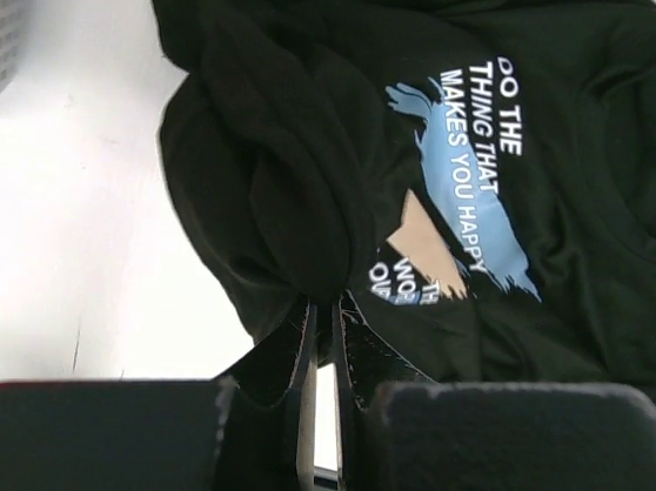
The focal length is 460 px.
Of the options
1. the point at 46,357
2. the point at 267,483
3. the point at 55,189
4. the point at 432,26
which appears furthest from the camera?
the point at 46,357

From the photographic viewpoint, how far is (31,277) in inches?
14.27

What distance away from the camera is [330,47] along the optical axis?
26.1cm

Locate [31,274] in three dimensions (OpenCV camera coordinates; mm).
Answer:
(-237, 23, 361)

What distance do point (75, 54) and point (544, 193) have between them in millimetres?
321

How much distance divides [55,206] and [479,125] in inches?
11.89

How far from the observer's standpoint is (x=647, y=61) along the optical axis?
282mm

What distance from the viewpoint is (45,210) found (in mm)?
334

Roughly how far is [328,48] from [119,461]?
250mm

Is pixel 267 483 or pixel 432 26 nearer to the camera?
pixel 267 483

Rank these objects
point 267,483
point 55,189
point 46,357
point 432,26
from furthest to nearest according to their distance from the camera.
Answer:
1. point 46,357
2. point 55,189
3. point 432,26
4. point 267,483

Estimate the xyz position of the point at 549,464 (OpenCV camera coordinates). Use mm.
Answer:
(14, 14, 28)

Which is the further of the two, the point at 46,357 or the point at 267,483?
the point at 46,357

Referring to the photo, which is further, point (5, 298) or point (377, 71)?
point (5, 298)

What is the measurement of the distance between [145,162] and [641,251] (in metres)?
0.373

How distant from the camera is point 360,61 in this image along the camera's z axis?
0.264 metres

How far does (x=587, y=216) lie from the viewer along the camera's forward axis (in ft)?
1.087

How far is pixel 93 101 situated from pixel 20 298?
0.611 feet

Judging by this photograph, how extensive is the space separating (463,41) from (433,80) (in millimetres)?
27

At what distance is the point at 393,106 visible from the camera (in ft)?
0.888

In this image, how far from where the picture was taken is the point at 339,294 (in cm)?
13.4

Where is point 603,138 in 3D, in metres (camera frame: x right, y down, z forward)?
(0.188, -0.073, 0.310)

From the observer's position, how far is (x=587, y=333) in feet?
1.200
